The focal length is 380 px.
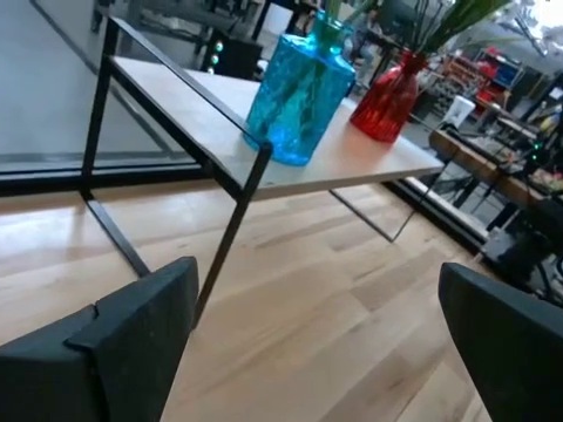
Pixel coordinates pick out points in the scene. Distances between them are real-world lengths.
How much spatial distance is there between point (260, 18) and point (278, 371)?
12.863ft

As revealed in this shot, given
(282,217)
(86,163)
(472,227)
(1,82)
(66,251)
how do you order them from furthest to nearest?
(1,82), (472,227), (282,217), (86,163), (66,251)

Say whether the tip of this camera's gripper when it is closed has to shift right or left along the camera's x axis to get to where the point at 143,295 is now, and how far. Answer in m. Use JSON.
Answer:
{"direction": "left", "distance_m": 0.041}

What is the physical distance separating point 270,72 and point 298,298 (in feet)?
0.774

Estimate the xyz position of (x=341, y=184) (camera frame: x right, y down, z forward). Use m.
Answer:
(0.054, -0.023, 0.336)

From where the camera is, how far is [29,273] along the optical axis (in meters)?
0.306

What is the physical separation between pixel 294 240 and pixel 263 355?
0.626 feet

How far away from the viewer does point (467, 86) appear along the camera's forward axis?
4.270m

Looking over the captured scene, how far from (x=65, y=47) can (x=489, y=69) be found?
4.124m

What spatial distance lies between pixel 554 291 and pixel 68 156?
197.9 centimetres

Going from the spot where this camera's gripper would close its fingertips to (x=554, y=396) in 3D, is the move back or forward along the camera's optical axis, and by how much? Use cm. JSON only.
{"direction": "back", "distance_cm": 4.3}

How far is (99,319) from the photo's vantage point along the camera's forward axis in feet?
0.226

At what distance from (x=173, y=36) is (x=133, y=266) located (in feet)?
12.023

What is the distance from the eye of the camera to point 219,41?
11.028 feet

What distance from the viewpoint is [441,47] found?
44.3 centimetres

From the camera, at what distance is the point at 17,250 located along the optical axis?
12.55 inches

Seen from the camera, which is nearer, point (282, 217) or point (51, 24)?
point (282, 217)

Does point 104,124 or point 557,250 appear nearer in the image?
point 557,250

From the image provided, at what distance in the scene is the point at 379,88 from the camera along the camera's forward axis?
477mm

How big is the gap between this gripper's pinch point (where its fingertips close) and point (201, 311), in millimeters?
221

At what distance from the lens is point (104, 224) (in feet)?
1.259

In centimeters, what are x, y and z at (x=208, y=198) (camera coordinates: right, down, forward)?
(-9.5, -1.6, 49.8)

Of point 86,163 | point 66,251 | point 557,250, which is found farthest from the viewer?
point 557,250

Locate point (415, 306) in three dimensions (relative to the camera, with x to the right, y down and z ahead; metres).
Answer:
(0.174, 0.123, 0.484)

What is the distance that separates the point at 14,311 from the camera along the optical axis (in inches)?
10.87

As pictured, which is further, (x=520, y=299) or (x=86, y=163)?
(x=86, y=163)

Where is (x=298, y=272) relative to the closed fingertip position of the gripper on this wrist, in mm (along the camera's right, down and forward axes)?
(8, 53, 338)
